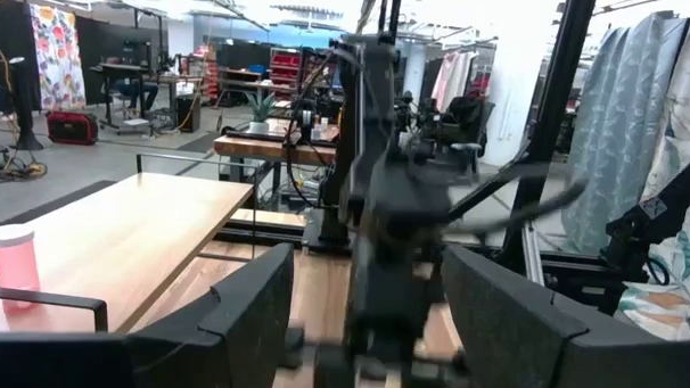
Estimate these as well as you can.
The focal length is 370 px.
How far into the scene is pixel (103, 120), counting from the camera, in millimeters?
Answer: 4634 mm.
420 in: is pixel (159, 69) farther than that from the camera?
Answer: No.
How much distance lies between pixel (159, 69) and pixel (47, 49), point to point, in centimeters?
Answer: 117.8 cm.
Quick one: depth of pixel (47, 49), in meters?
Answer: 4.205 m.
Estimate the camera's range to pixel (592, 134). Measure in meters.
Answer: 2.701 m.
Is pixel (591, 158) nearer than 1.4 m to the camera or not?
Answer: No.
